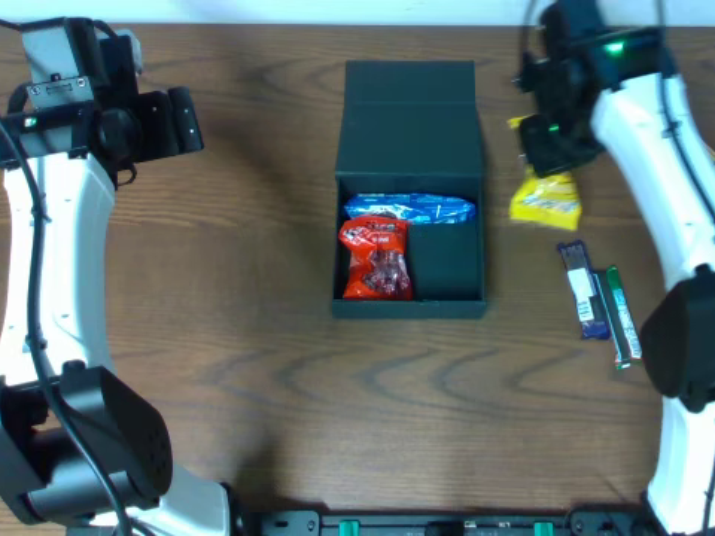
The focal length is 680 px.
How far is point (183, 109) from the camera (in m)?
0.71
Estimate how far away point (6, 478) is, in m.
0.43
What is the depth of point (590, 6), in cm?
63.9
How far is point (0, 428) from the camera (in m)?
0.41
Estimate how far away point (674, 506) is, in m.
0.65
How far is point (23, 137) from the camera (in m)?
0.51
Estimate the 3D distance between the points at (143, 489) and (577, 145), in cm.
50.9
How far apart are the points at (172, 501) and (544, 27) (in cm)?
54.8
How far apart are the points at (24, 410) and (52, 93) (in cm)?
26.6
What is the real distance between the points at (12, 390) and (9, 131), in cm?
21.0
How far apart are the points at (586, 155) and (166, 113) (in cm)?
44.3
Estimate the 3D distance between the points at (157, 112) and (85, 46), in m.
0.12
